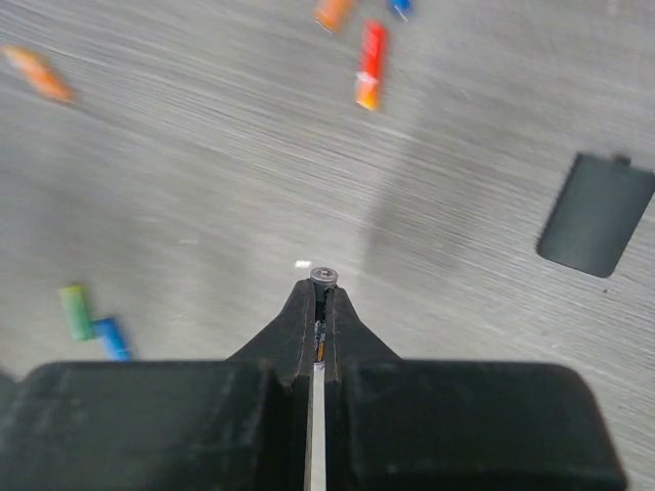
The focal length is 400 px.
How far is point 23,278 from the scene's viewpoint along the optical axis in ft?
1.02

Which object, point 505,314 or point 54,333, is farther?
point 54,333

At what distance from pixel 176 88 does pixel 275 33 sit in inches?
2.86

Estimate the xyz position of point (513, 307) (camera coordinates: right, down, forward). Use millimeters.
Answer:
(102, 35, 221)

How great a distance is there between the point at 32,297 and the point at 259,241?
202 mm

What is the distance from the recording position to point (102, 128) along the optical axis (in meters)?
0.27

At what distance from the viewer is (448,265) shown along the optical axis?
0.744 feet

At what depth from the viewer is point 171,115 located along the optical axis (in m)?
0.25

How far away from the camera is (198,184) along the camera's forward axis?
0.26 m

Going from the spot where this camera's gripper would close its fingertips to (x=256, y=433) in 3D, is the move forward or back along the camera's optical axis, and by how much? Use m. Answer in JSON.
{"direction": "back", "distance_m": 0.108}

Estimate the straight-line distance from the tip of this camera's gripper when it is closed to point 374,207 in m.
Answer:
0.10

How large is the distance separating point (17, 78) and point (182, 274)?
0.595 ft

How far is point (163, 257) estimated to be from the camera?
0.899ft

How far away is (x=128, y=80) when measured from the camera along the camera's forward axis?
0.26 metres

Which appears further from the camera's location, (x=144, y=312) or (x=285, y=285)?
(x=144, y=312)

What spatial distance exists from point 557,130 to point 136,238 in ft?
0.87

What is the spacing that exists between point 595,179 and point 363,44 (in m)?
0.14

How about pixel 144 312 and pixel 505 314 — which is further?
pixel 144 312

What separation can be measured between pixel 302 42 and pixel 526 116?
128mm

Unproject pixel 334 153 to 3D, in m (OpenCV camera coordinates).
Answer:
(0.003, -0.053, 0.232)

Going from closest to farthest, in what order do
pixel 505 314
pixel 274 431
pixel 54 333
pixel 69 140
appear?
pixel 274 431 < pixel 505 314 < pixel 69 140 < pixel 54 333

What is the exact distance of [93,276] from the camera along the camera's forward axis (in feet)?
0.96

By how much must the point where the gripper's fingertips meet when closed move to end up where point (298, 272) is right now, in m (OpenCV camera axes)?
(-0.016, -0.001, 0.101)

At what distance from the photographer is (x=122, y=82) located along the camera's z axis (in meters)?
0.26

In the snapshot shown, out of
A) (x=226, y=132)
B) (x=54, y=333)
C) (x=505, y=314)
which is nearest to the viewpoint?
(x=505, y=314)

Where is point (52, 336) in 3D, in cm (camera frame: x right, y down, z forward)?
(-21.8, 7.2, 31.3)

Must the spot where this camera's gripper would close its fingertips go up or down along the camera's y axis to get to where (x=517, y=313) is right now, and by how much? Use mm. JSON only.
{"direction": "down", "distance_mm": 20}
